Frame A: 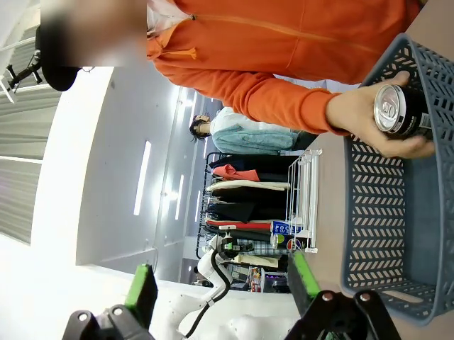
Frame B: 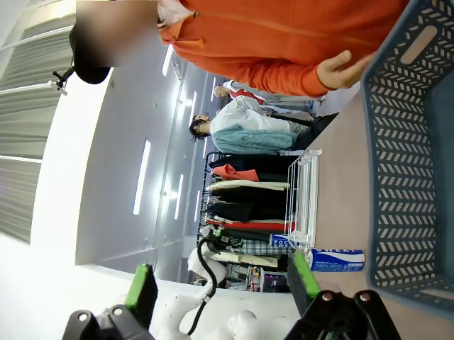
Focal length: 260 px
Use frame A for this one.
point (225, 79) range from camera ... 525 mm
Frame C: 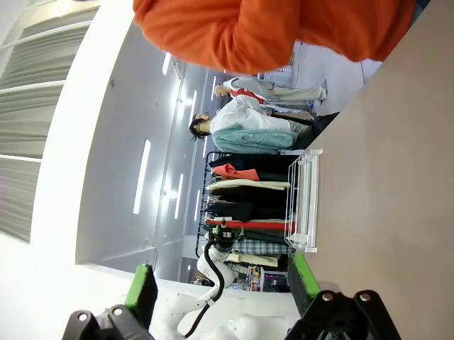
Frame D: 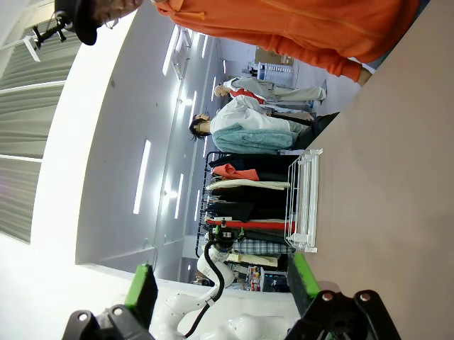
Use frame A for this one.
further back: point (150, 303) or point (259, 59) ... point (259, 59)
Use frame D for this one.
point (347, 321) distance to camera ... 84 mm
